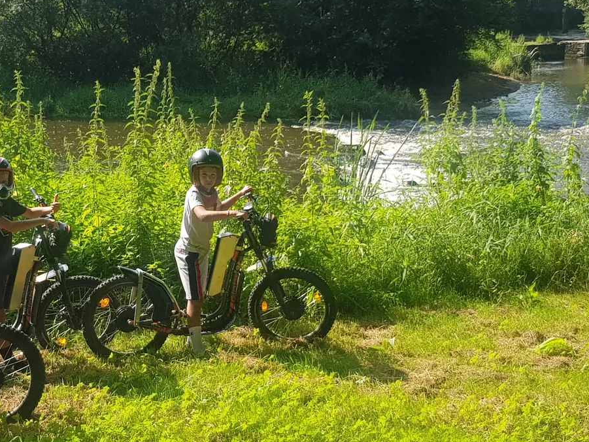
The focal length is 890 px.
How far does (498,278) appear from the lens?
27.4 feet

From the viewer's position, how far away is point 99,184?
7716 mm

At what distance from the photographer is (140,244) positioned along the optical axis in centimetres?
736

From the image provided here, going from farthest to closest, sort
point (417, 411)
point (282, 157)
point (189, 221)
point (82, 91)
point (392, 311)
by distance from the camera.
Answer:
point (82, 91)
point (282, 157)
point (392, 311)
point (189, 221)
point (417, 411)

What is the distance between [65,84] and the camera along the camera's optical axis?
31.0 metres

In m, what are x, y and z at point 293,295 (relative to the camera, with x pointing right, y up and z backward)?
(-0.01, -0.55, -6.68)

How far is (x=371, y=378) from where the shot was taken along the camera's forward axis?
233 inches

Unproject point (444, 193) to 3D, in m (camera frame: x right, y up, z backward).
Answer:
(1.58, 0.30, -9.52)

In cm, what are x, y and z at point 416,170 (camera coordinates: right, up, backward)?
(237, 99, -1747)

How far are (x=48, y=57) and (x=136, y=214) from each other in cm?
2559

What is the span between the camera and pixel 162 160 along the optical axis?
26.7ft

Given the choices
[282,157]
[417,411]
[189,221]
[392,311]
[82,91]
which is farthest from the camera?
[82,91]

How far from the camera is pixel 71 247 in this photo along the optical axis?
279 inches

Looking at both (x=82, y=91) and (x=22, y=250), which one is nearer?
(x=22, y=250)

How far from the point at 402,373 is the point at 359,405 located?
0.90m

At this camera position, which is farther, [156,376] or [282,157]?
[282,157]

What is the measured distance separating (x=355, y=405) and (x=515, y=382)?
4.05ft

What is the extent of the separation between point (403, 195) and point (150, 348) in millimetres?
4834

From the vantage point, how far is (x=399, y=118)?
28.4 m

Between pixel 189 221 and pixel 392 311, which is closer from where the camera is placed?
pixel 189 221

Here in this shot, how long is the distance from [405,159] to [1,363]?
14809 mm

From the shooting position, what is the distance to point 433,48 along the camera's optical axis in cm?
3325

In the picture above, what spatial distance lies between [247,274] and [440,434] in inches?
108
